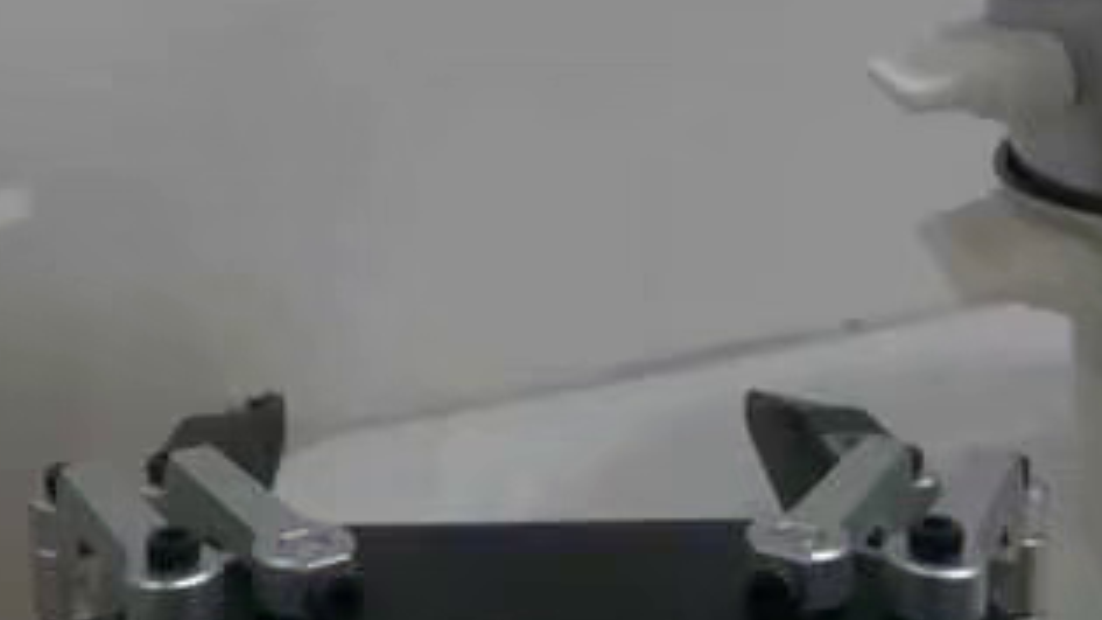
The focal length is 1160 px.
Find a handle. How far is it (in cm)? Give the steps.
Location: (995, 71)
Edge pixels: (880, 57), (1075, 84)
Span in the image = √((1075 - 880)² + (84 - 57)²) = 197 px
True span ≈ 6.1 cm
Depth = focal length × true span / span in the image = 1160 × 6.1 / 197 = 35.9 cm
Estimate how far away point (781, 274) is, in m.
0.70
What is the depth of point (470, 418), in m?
0.72
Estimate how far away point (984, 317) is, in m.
0.67
